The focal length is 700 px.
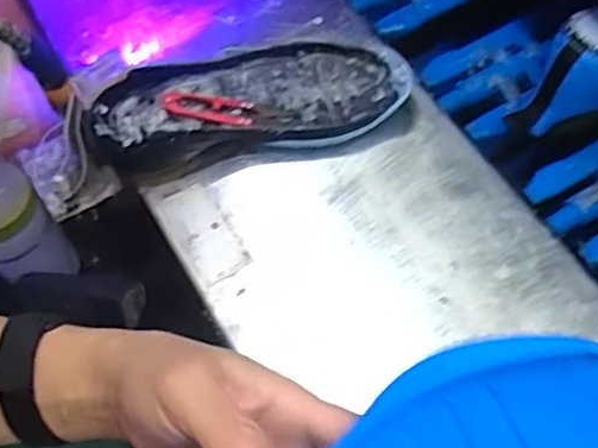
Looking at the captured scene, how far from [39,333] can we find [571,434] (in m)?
0.269

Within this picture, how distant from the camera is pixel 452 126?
554 millimetres

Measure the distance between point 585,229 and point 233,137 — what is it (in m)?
0.281

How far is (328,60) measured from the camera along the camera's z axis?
22.61 inches

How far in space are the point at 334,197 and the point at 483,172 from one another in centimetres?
11.4

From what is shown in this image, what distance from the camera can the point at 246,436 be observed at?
0.962 ft

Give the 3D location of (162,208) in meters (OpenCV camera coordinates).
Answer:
(-0.106, -0.012, 0.547)

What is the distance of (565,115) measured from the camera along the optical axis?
0.541 metres

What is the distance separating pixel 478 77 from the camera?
2.010 feet

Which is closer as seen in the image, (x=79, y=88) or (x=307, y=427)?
(x=307, y=427)

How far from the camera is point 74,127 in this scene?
60.7 centimetres

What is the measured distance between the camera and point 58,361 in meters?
0.368

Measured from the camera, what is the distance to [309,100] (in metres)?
0.561

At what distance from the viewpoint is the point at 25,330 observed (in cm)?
37.9

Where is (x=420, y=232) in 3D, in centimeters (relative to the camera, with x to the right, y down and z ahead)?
(8.9, 0.6, 51.1)

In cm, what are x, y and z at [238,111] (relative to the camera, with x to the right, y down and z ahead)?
(-4.7, -8.9, 54.9)

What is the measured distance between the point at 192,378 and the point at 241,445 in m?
0.038

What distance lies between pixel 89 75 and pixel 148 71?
0.074 meters

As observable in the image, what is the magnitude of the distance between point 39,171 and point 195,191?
0.173m
